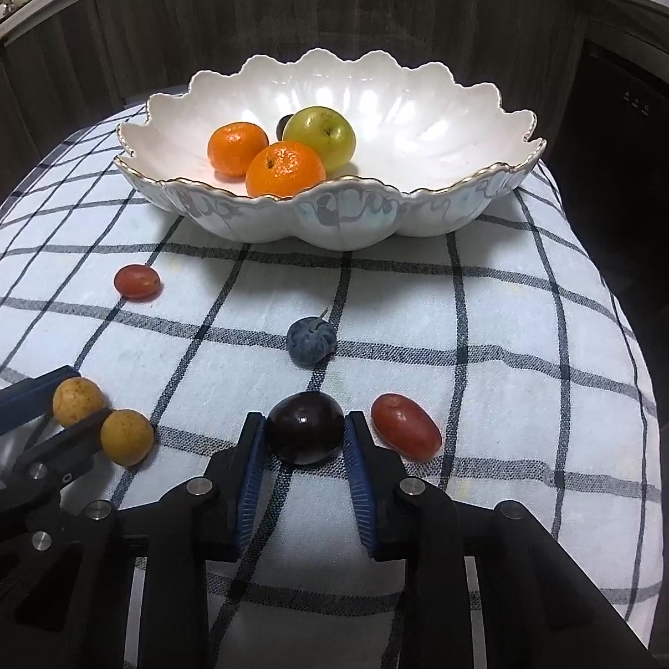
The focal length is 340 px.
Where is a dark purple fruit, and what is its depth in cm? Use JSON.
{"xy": [304, 428], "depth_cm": 10.9}
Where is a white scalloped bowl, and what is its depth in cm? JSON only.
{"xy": [328, 220], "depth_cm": 12.6}
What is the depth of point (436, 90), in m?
0.234
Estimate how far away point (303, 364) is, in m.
0.147
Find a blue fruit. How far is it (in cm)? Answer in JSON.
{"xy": [311, 341], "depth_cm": 14.1}
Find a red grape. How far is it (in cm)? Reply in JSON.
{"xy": [138, 281], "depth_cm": 16.7}
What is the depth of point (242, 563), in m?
0.100
